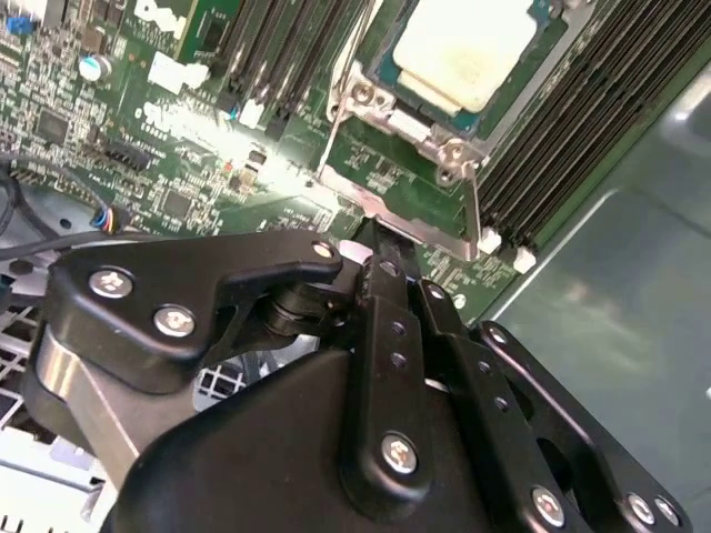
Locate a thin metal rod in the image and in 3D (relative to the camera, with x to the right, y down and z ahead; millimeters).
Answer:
(477, 204), at (55, -27, 196)

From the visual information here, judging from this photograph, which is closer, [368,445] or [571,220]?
[368,445]

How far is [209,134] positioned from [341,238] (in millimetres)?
75

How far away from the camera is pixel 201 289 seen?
0.079 meters

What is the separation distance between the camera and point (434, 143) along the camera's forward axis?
18.6cm

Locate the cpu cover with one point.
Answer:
(413, 121)

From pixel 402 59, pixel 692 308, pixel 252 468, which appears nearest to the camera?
pixel 252 468

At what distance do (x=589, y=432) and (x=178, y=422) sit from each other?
84 mm

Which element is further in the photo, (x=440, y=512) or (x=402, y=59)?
(x=402, y=59)

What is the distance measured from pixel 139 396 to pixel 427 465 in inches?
1.73

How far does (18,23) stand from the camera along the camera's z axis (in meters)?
0.165

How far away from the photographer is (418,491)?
5.8 centimetres

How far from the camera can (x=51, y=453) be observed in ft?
0.574

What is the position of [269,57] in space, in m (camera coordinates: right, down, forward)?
(-0.033, -0.080, 0.170)

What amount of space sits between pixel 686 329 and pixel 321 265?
0.118 metres

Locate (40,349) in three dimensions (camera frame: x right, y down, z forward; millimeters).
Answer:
(-51, 14, 71)

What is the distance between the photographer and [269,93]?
0.572ft

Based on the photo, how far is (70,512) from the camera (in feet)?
0.619

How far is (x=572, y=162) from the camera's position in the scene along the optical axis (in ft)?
0.638
